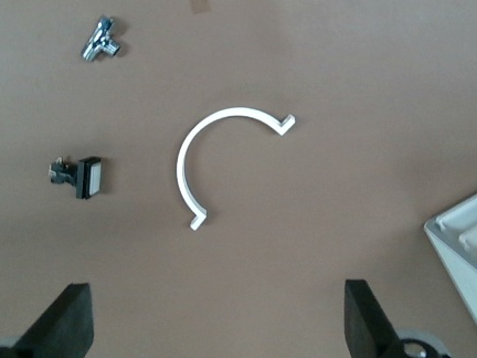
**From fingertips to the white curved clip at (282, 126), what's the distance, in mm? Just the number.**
397

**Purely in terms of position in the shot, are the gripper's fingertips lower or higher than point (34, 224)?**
lower

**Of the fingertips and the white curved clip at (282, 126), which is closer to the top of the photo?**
the white curved clip at (282, 126)

